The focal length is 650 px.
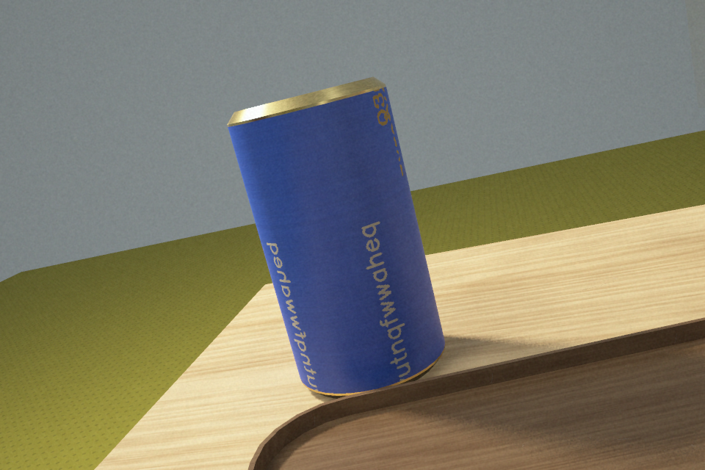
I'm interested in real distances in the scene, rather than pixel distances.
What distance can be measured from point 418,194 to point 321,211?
4403mm

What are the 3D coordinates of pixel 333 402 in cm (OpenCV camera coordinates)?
(-0.7, 6.3, 24.4)

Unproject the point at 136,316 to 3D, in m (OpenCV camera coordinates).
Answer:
(-1.101, 0.418, 3.321)

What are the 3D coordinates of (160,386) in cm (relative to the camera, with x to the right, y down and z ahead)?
(-69.0, 54.5, 233.5)

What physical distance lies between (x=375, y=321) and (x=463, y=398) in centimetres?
4.3

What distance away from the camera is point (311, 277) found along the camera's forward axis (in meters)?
0.25

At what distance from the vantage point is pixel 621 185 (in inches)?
136.89

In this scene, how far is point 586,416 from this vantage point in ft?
0.68

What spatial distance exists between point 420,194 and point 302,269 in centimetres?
441.1

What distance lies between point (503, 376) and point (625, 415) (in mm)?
48

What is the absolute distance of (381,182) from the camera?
247 millimetres

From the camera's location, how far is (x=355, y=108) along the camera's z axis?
0.782 ft

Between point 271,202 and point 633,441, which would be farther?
point 271,202

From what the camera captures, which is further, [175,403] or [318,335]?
[175,403]

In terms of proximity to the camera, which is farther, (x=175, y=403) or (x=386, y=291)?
(x=175, y=403)

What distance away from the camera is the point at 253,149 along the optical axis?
244 mm

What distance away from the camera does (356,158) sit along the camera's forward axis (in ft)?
0.79

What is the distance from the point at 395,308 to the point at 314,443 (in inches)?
2.32

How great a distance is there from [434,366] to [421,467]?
75 millimetres

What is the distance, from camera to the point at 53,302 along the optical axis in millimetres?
4155

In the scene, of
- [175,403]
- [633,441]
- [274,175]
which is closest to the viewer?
[633,441]

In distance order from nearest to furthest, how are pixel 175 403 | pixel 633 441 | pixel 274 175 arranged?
pixel 633 441, pixel 274 175, pixel 175 403

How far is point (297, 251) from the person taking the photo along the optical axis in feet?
0.81
